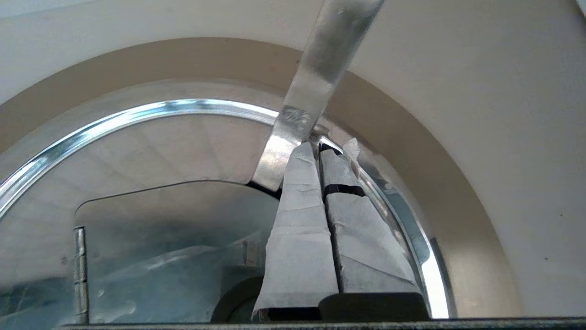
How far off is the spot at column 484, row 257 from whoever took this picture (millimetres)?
157

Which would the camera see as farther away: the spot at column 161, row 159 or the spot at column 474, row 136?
spot at column 474, row 136

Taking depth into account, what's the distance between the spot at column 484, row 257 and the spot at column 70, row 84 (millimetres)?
237

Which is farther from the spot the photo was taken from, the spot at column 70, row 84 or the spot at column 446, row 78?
spot at column 446, row 78

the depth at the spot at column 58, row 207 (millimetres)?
143

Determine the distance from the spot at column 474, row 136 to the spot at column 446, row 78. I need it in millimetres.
40

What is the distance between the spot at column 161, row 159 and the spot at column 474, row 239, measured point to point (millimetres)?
172

